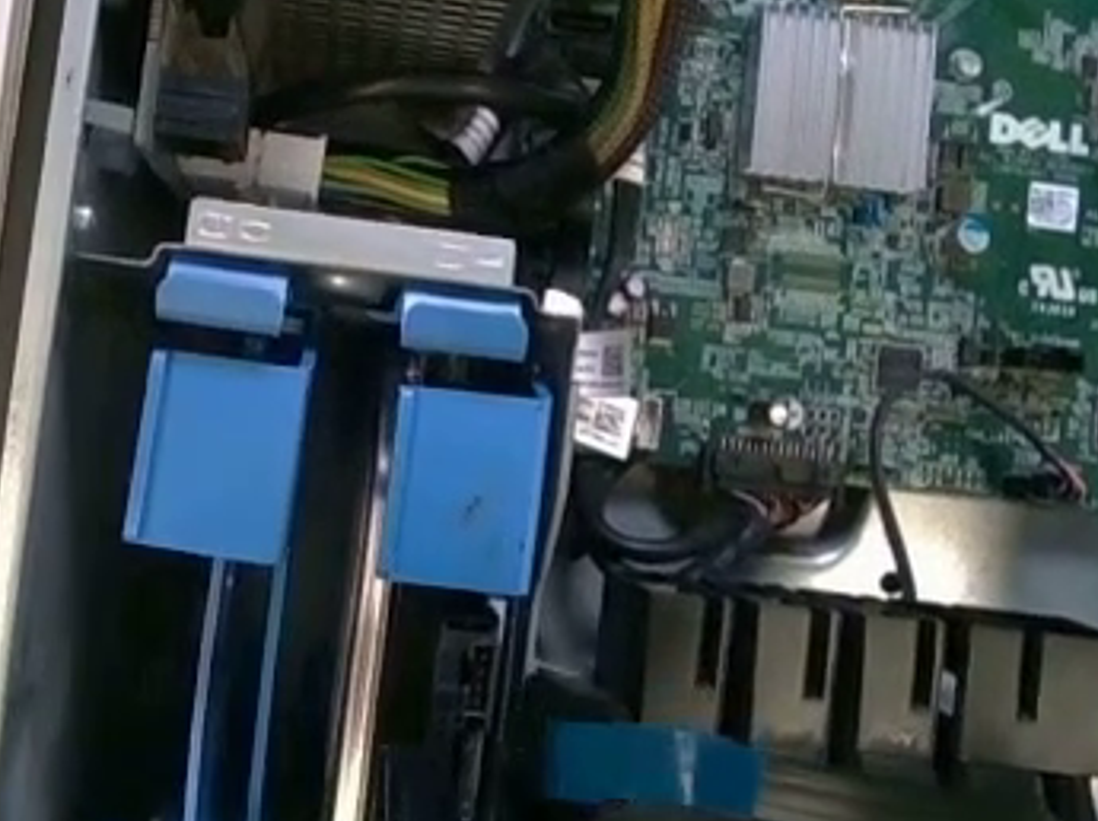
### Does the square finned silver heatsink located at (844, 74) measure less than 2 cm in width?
no

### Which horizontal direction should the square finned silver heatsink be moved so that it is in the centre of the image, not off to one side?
left

